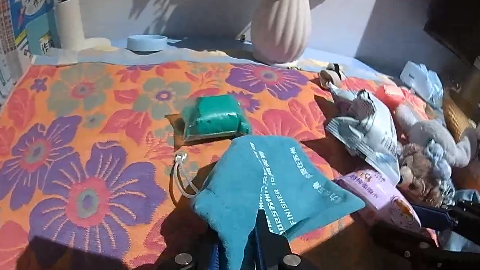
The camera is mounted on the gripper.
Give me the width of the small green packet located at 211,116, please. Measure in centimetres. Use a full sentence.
The small green packet located at 211,116 is approximately 5.0 cm in width.
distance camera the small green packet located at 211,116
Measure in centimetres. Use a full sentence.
The distance between the lens and the small green packet located at 211,116 is 17.2 cm.
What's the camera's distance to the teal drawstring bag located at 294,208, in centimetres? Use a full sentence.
The range from the camera to the teal drawstring bag located at 294,208 is 13.8 cm.
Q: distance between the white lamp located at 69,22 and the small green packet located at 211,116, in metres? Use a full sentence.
The distance separating the white lamp located at 69,22 and the small green packet located at 211,116 is roughly 0.345 m.
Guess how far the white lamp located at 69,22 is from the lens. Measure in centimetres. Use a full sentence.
Looking through the camera, the white lamp located at 69,22 is about 25.2 cm away.
